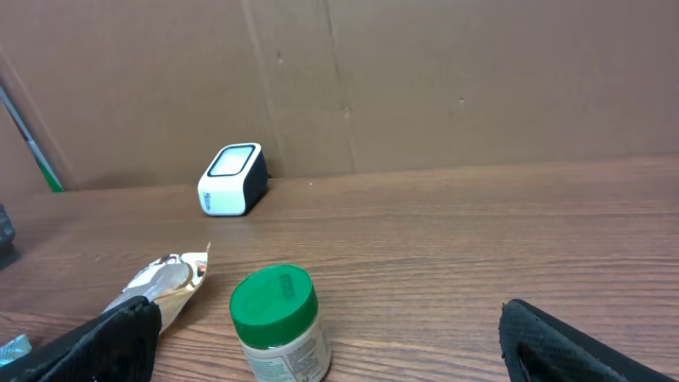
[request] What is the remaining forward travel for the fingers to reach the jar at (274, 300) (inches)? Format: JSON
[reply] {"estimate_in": 5.0}
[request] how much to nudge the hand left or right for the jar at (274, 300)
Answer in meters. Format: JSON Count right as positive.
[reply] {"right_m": -0.047}
